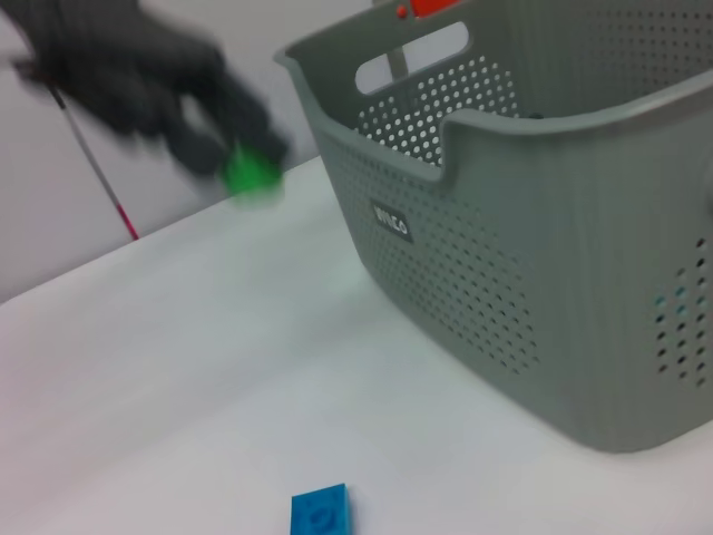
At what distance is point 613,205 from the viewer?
26.3 centimetres

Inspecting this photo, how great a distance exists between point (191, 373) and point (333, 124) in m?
0.240

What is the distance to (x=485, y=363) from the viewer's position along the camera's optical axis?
0.409 m

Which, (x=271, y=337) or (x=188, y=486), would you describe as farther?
(x=271, y=337)

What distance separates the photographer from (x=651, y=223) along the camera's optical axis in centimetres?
27.0

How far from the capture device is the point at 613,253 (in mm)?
276

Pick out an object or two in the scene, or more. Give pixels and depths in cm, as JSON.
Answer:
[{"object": "blue block", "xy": [320, 515], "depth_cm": 37.1}]

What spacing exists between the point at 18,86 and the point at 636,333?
2.241 ft

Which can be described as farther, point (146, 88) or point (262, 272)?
point (262, 272)

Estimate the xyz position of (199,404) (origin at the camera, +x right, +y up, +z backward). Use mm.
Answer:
(-123, -100, -510)

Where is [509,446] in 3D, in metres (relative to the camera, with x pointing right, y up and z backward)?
(0.083, -0.099, -0.383)

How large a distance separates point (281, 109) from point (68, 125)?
0.248m

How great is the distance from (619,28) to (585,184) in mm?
321

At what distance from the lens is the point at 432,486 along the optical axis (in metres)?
0.377

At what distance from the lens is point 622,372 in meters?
0.314

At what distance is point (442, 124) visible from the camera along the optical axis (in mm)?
288

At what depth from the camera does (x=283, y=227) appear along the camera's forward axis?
2.373 ft

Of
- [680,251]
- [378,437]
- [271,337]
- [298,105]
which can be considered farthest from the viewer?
[298,105]
